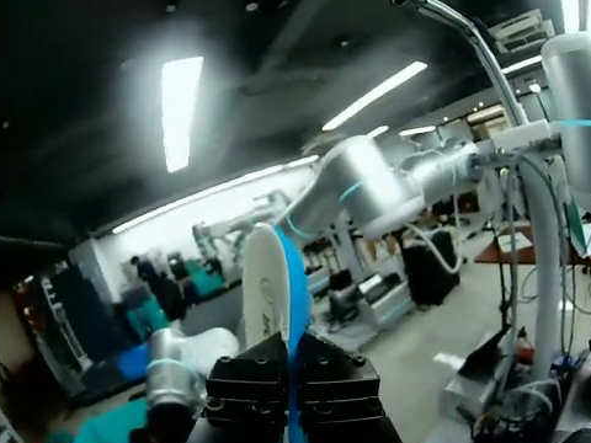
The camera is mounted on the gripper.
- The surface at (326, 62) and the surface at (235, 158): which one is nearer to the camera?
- The surface at (326, 62).
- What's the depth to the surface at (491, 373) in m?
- ~0.71 metres.
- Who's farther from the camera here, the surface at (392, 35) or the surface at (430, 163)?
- The surface at (392, 35).
